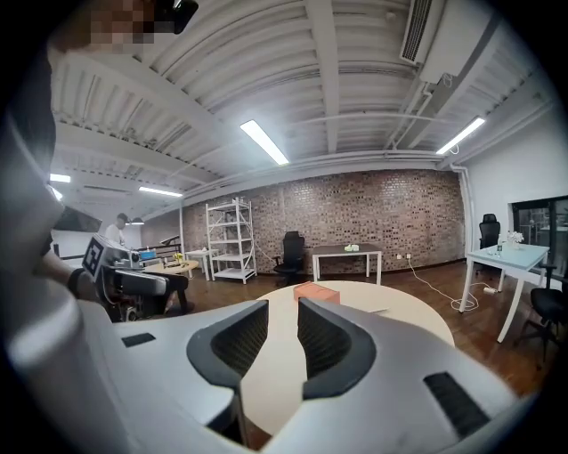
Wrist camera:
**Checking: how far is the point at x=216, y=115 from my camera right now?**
approximately 5 feet

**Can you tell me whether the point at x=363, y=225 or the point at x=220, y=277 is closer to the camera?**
the point at x=363, y=225

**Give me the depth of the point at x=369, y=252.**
approximately 6 feet

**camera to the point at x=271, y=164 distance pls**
approximately 11 feet

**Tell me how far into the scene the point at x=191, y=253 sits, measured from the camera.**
approximately 10 feet

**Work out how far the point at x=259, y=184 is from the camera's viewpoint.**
approximately 11 feet

